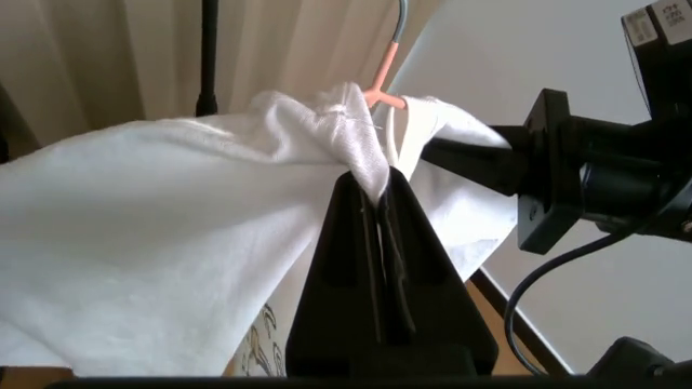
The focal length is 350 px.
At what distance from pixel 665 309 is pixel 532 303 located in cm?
40.1

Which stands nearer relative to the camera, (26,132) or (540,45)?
(26,132)

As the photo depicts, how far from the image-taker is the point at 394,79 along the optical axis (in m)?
1.455

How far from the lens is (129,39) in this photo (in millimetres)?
675

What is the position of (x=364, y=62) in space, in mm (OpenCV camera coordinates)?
(82, -466, 1235)

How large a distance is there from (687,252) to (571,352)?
0.556 m

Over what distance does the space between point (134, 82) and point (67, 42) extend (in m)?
0.146

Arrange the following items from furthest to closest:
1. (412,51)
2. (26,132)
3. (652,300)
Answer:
(412,51) → (652,300) → (26,132)

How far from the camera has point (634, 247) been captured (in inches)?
40.64

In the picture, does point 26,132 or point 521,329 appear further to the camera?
point 521,329

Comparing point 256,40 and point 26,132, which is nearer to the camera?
point 26,132

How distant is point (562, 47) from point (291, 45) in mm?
755

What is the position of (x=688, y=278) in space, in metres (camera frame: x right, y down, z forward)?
(0.949, 0.230, 0.954)

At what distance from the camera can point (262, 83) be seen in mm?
1010

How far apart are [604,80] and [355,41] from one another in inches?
27.84

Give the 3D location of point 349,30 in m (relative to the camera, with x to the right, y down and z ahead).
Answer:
(0.024, -0.489, 1.047)

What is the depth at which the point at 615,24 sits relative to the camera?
0.871 metres

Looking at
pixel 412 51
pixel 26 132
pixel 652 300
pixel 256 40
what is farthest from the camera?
pixel 412 51

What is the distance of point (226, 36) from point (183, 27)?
91mm

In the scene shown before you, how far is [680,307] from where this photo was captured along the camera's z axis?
3.252 ft

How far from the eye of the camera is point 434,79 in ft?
4.361

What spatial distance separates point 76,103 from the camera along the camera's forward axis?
0.742 meters

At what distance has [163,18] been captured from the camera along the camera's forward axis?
70.6 centimetres
